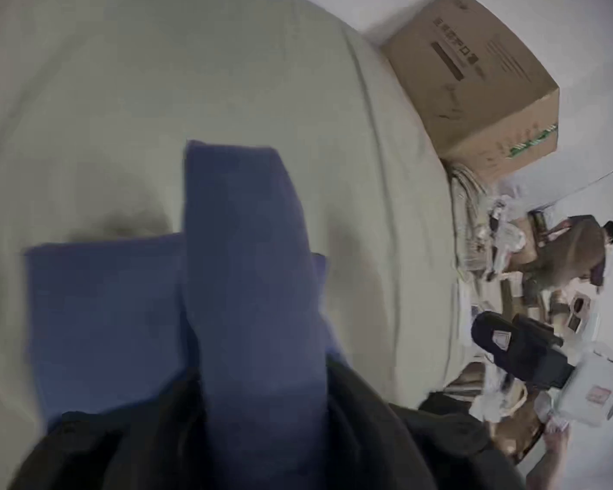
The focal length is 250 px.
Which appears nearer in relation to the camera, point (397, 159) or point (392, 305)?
point (392, 305)

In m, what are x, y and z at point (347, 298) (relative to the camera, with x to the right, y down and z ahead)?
(0.046, 0.059, 0.266)

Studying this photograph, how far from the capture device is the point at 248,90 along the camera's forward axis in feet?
0.84

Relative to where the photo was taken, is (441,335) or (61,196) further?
(441,335)

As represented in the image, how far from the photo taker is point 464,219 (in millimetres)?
627

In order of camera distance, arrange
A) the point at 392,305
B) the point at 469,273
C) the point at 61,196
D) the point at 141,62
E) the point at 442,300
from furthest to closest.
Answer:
1. the point at 469,273
2. the point at 442,300
3. the point at 392,305
4. the point at 141,62
5. the point at 61,196

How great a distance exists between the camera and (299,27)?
414 mm

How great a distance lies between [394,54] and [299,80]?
2.600 ft

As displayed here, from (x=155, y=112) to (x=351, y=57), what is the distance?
57.8 centimetres

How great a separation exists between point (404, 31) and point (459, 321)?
1.08m

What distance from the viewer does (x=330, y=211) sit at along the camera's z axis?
0.28 m

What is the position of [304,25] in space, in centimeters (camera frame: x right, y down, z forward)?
(1.7, -52.9, 43.9)

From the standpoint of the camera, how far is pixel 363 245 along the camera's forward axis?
306 mm

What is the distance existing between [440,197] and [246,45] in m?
0.55

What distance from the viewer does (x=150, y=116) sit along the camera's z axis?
17.3cm

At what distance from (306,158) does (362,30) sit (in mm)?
933

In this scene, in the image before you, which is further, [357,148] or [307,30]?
[307,30]

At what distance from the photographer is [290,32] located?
0.38 meters

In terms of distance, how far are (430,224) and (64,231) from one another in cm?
55.5

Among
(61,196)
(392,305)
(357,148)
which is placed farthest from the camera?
(357,148)

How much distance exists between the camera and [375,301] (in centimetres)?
29.6

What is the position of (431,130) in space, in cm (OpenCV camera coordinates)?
(43.3, -37.1, 70.8)

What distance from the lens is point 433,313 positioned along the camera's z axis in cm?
39.5
